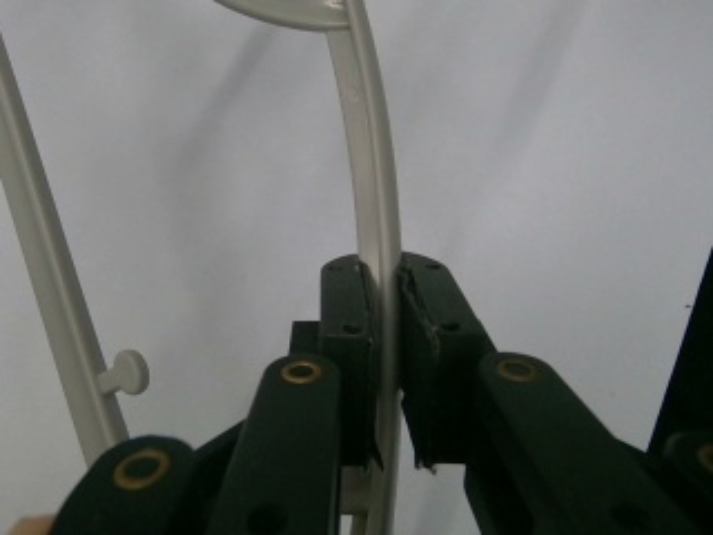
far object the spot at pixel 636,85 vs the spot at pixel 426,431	spot at pixel 636,85
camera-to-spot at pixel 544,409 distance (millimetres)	65
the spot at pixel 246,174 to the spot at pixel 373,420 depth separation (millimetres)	107
